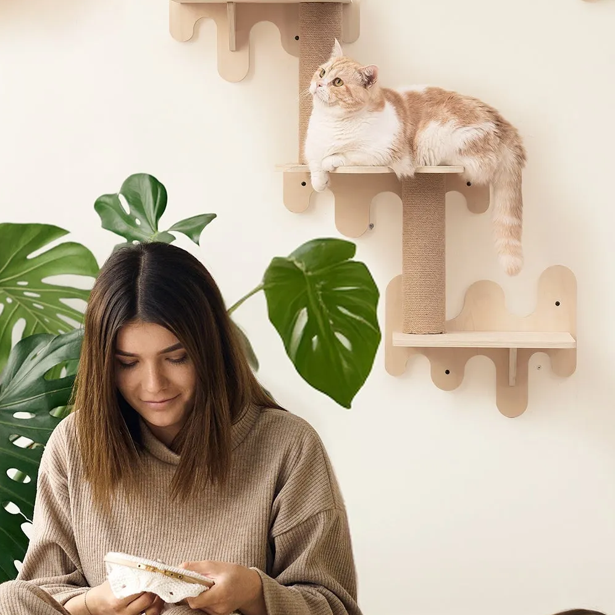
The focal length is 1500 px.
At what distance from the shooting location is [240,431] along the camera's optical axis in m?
2.08

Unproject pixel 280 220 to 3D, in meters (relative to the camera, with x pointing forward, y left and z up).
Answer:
(3.26, 0.06, 0.19)

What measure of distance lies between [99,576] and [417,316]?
126 cm

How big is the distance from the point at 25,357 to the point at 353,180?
0.88 m

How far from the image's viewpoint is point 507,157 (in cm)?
313

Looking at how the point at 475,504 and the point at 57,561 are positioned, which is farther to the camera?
the point at 475,504

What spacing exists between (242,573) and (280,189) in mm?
1491

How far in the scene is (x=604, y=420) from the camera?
3.21m

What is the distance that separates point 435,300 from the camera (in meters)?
3.16

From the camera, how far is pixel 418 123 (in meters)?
3.11

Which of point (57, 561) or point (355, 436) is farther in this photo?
point (355, 436)

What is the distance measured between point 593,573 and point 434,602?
0.35 meters

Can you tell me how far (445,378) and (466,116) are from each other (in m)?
0.56

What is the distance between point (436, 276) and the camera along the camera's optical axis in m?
3.17

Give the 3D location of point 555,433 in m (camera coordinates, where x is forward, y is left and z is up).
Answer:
(3.22, -0.54, -0.27)

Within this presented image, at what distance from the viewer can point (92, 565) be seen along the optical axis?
2086 millimetres

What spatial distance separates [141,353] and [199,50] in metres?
1.42

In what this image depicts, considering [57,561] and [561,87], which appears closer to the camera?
[57,561]

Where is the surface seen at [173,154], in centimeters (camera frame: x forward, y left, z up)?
(329, 29, 33)

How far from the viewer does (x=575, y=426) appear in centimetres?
321

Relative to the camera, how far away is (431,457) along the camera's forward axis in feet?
10.7
